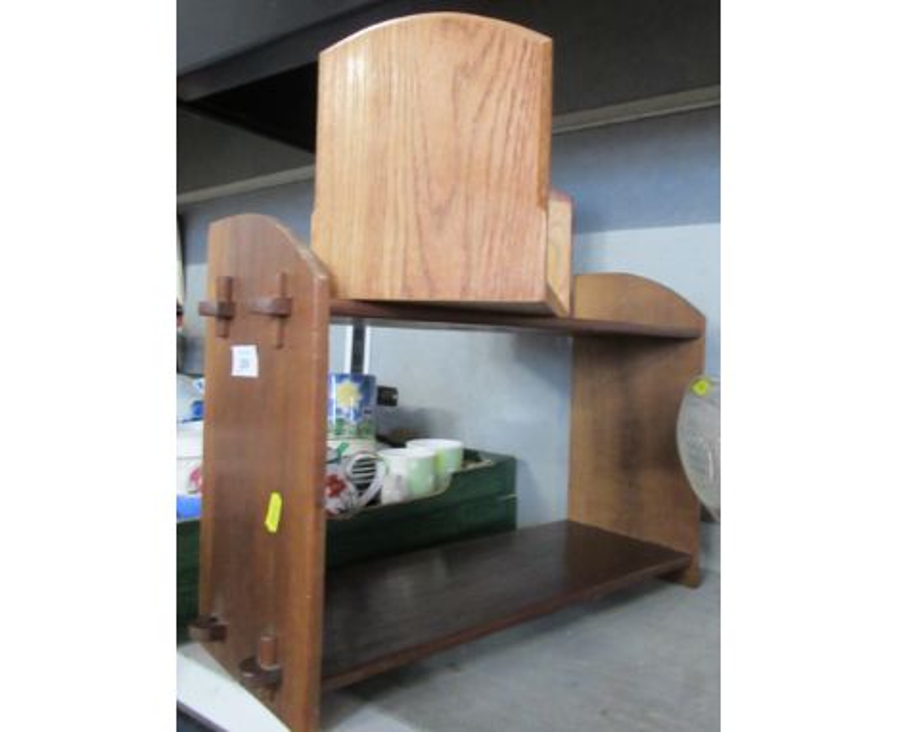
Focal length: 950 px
Check the length of the wooden peg at (275, 307). Measure in millimeters. Roughly is fine. Just the number.
61

